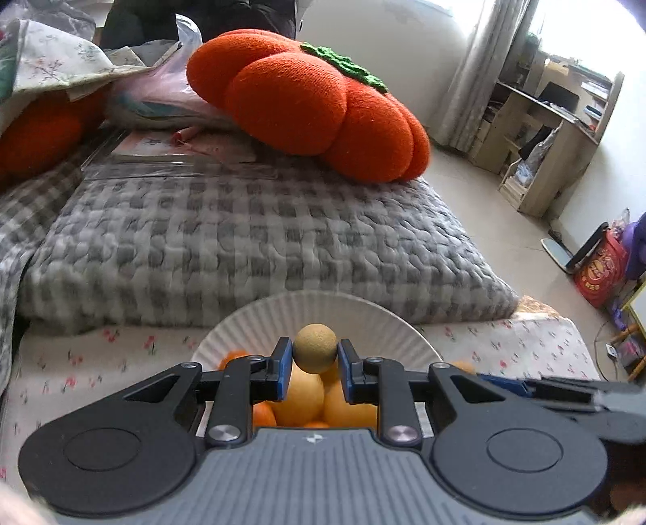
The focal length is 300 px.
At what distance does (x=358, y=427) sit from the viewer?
0.19m

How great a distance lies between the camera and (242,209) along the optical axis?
28.1cm

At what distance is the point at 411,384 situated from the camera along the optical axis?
90mm

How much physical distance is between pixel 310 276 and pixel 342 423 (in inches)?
5.07

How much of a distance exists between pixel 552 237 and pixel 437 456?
2028mm

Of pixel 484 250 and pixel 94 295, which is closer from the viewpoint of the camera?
pixel 94 295

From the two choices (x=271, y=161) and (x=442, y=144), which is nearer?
(x=271, y=161)

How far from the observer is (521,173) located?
1481mm

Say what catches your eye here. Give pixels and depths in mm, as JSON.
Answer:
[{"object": "smaller tan round fruit", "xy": [314, 353], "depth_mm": 138}]

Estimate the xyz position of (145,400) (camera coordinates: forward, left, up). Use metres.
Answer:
(0.072, 0.049, -0.036)

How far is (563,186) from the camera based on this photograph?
139.5 cm

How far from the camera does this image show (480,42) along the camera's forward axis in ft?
4.29

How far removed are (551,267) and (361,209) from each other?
1.47m

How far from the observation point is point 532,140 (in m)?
1.29

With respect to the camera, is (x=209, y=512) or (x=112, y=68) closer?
(x=209, y=512)

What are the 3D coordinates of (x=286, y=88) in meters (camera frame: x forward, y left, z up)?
(0.249, 0.026, 0.180)

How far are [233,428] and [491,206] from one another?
181.3 centimetres

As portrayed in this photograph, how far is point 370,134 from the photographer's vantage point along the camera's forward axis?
0.29 m
